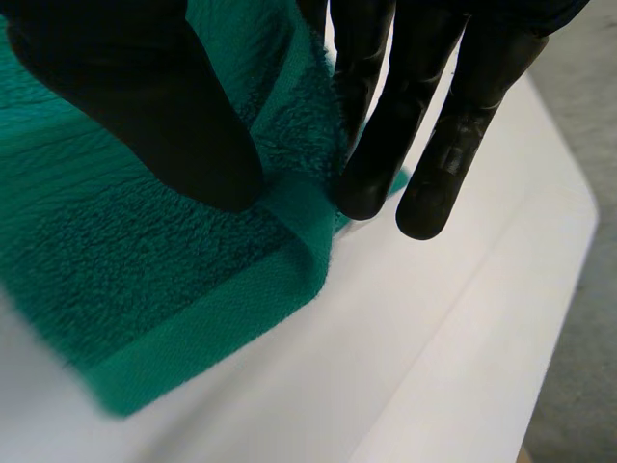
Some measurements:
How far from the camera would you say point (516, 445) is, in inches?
It's about 12.1 inches away.
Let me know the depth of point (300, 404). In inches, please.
Roughly 8.1 inches.
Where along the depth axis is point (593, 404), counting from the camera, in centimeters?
The camera is 77.0 centimeters from point (593, 404).
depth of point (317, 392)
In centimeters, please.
It's about 21.3 centimeters away.
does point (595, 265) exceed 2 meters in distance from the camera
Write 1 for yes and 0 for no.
0
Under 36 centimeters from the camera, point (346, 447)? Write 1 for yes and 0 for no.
1
